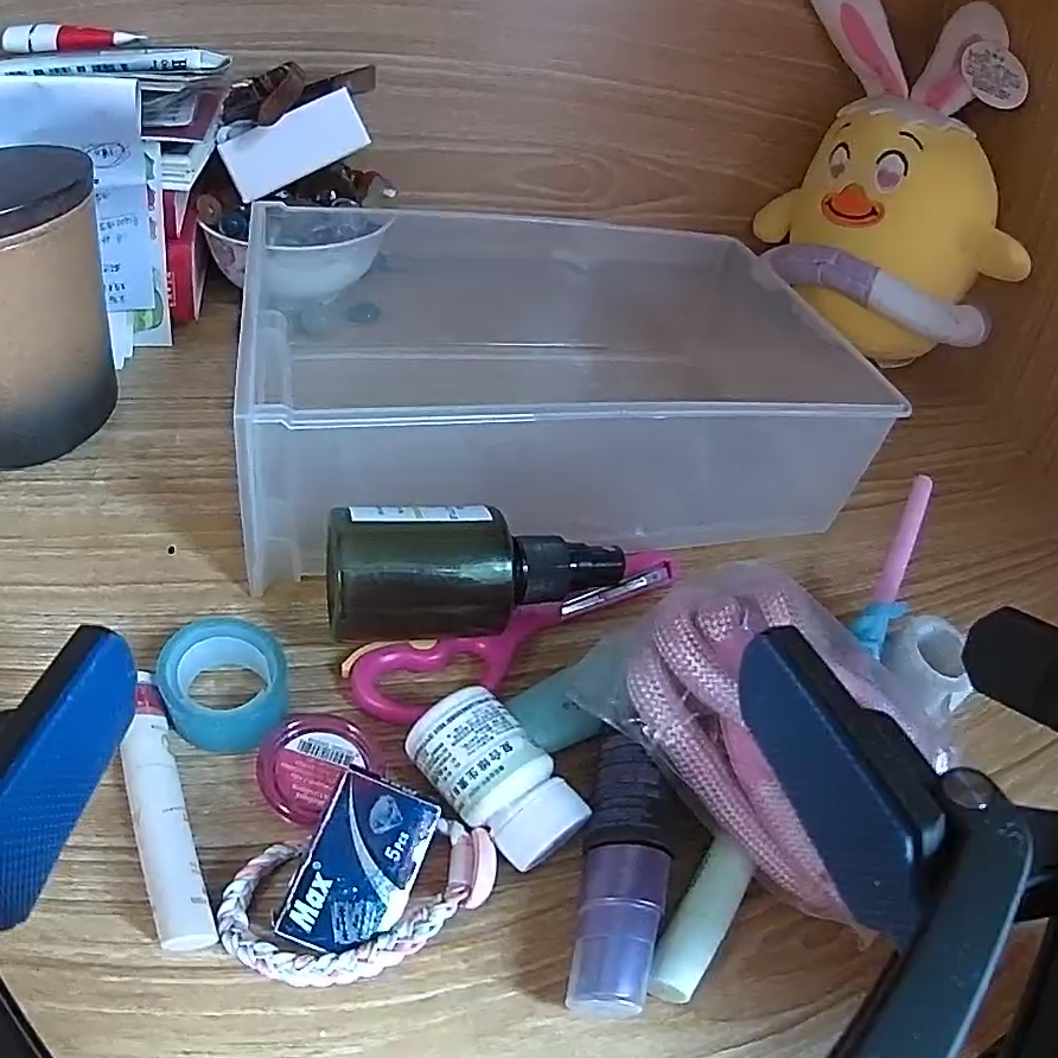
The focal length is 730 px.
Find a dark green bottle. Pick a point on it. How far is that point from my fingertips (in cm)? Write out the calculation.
Where the fingertips would meet: pixel (434, 616), depth ≈ 13.1 cm
Dark green bottle: pixel (408, 572), depth ≈ 20.2 cm
Forward = object depth - fingertip depth = 20.2 - 13.1 = 7.1 cm
Right of the fingertips ≈ -0.7 cm
Down from the fingertips ≈ 0.6 cm
Straight-line distance = √(forward² + right² + down²) = √(7.1² + (-0.7)² + 0.6²) = 7.2 cm
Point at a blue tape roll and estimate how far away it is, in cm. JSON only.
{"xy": [210, 642], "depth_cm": 20.7}
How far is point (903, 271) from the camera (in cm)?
36.4
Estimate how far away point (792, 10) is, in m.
0.399
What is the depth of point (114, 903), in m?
0.147
